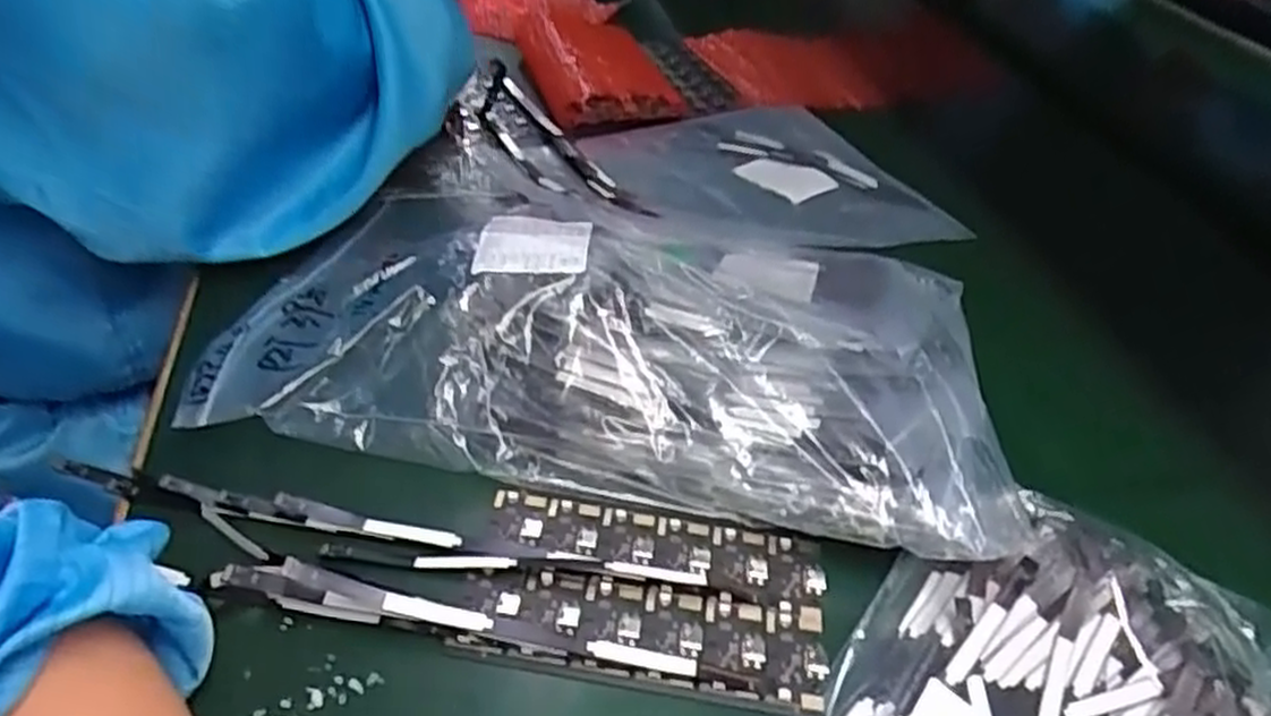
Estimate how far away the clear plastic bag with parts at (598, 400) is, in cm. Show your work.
Edge pixels: (184, 383), (1027, 528)
Real size ≈ 40.3 cm
Size in pixels = √((1027 − 184)² + (528 − 383)²) = 855 px
Focal length ≈ 860 px
Distance = focal length × real size / size in pixels = 860 × 40.3 / 855 = 40.5 cm
